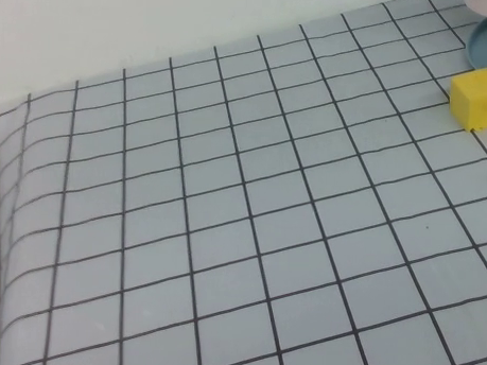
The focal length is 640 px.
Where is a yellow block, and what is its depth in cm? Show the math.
Location: (479, 97)
Endpoints: (474, 71), (485, 127)
Apparent size = √((485 - 474)² + (127 - 71)²) = 57 px
Actual size ≈ 4.9 cm
Distance from the camera = focal length × actual size / apparent size = 640 × 4.9 / 57 = 55.0 cm
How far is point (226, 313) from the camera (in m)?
0.425
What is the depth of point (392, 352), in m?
0.389
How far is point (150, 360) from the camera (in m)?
0.404
